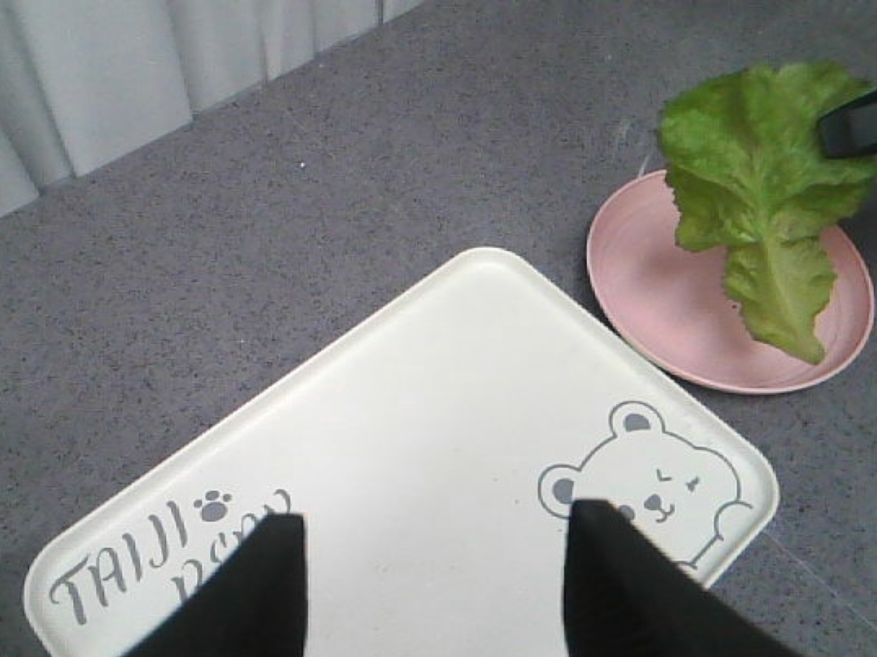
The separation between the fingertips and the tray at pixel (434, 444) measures 0.38 meters.
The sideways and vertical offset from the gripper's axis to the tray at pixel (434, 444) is 0.01 meters right and 0.16 meters down.
